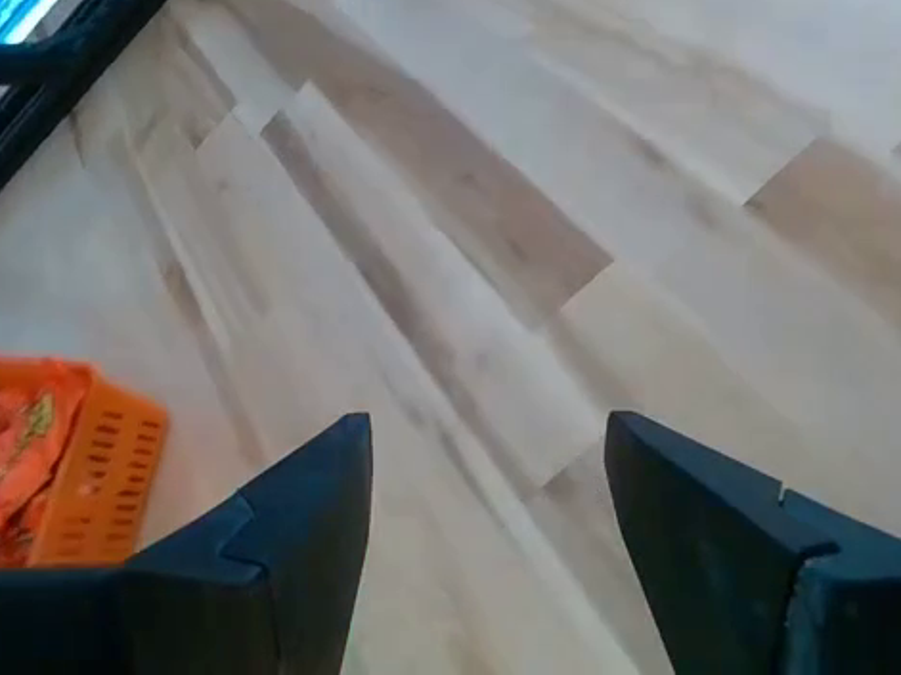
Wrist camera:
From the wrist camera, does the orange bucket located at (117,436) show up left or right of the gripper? left
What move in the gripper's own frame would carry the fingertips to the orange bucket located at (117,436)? Left by 6.7 inches, then down by 3.8 inches, then forward by 6.6 inches.
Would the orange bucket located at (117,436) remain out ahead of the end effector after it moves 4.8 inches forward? Yep.
